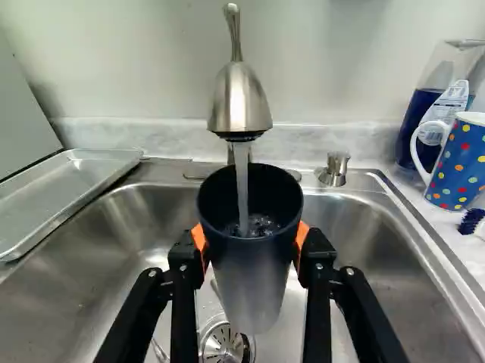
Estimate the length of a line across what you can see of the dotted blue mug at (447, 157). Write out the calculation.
Actual size ~ 13.9 cm
Edges: (447, 124), (447, 209)
Apparent size = 209 - 124 = 85 px
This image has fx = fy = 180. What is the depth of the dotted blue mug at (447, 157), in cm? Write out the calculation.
Depth = focal length * actual size / apparent size = 180 * 13.9 / 85 = 29.4 cm
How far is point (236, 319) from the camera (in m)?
0.148
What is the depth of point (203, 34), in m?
0.355
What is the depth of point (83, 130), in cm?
47.7
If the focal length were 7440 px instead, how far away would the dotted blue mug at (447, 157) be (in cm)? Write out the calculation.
Depth = focal length * actual size / apparent size = 7440 * 13.9 / 85 = 1216.7 cm
